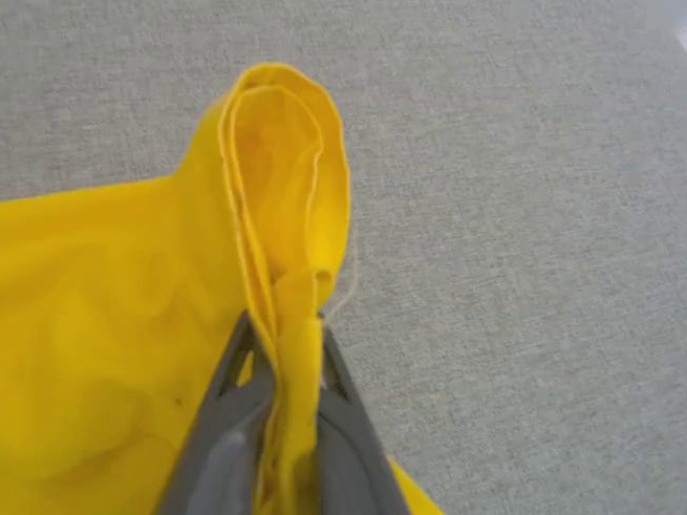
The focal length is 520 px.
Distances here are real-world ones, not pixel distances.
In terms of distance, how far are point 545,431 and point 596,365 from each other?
3.0cm

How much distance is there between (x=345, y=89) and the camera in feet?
0.632

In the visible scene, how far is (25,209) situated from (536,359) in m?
0.158

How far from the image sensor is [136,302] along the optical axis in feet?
0.420

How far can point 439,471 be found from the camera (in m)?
0.148

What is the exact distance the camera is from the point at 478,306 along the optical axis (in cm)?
17.4

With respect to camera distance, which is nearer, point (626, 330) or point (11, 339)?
point (11, 339)

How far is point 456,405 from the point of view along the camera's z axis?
0.158 metres

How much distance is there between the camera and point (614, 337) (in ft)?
0.601

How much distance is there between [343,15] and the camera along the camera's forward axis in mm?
208

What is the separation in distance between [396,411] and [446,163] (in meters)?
0.091

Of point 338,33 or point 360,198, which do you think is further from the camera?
point 338,33

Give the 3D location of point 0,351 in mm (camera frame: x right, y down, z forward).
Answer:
(-85, 24, 117)

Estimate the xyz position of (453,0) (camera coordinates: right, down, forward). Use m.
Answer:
(0.046, -0.109, 0.231)

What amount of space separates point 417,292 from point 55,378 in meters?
0.108

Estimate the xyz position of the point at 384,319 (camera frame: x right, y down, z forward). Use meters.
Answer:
(0.012, 0.019, 0.161)

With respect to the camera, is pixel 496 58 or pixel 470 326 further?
pixel 496 58

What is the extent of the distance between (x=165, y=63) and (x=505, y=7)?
0.151 metres

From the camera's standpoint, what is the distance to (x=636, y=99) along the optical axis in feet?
0.776

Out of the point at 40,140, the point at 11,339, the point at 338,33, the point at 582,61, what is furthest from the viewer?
the point at 582,61

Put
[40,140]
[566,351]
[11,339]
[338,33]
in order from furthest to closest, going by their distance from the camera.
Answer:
[338,33]
[566,351]
[40,140]
[11,339]

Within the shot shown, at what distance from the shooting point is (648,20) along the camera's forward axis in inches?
10.48

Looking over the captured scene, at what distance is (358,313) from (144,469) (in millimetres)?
75
